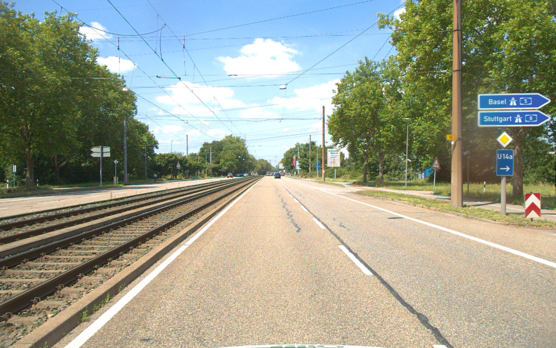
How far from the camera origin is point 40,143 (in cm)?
4279

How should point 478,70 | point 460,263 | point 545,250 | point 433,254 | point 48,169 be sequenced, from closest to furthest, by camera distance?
point 460,263 < point 433,254 < point 545,250 < point 478,70 < point 48,169

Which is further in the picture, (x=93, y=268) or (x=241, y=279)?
(x=93, y=268)

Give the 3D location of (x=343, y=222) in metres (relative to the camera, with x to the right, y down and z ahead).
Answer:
(1.95, 1.56, 14.87)

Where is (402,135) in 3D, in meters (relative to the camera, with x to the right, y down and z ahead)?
(12.70, -3.59, 49.46)

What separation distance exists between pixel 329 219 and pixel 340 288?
962cm

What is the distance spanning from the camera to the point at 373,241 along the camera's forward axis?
10785mm

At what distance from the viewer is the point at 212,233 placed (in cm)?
1166

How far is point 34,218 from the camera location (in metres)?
16.2

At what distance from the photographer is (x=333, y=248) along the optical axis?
9623mm

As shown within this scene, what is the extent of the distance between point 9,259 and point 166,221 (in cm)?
713

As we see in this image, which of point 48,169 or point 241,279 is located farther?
point 48,169

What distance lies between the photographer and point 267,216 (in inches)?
650

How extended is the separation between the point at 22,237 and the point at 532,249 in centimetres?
1170

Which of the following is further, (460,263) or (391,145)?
(391,145)

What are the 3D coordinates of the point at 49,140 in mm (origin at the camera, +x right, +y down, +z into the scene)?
(-21611, -2746, 43410)

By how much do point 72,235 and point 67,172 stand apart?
2536 inches

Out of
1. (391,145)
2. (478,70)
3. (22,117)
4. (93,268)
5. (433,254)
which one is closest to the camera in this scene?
(93,268)

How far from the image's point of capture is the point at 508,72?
19466 mm

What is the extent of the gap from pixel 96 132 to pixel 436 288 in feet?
219

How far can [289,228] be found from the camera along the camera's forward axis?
13.1 meters

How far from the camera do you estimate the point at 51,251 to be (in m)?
9.53

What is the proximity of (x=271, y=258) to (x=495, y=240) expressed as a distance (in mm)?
5903
